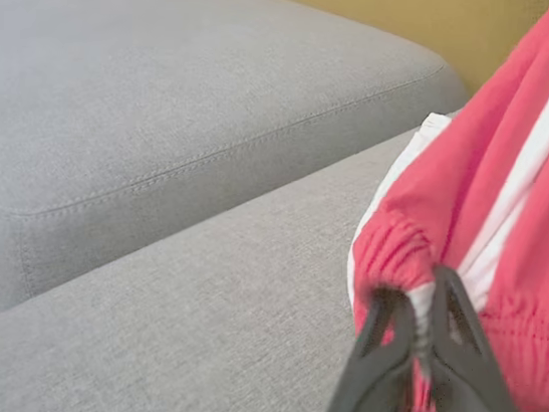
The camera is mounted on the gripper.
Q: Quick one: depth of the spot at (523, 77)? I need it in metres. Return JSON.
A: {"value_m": 0.150}
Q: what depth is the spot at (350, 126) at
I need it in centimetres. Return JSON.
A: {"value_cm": 56.4}
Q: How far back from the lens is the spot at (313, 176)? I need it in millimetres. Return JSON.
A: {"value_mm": 354}
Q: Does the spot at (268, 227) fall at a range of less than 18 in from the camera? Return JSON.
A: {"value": true}
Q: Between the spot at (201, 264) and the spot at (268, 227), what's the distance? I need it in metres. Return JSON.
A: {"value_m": 0.044}
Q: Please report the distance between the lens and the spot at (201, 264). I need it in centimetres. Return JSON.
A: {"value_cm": 29.1}
